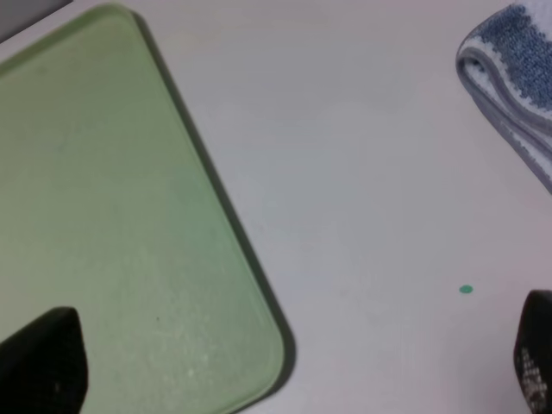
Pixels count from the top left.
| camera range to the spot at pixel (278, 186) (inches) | 16.4 |
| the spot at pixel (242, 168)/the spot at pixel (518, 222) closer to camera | spot at pixel (518, 222) |
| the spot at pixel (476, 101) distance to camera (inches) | 15.6 |
